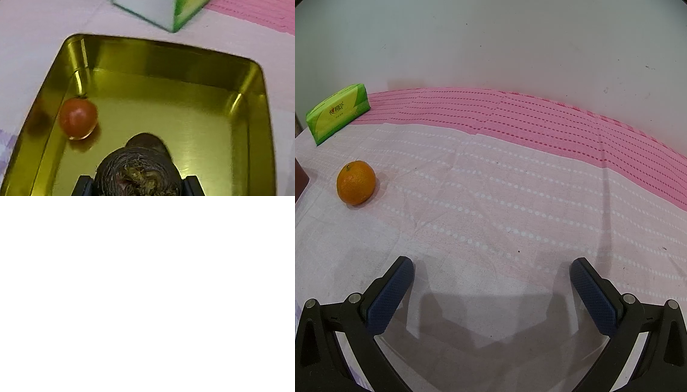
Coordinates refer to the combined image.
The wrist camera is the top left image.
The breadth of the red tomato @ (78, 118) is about 3.2 cm.
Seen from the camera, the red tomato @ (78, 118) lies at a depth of 20.2 cm.
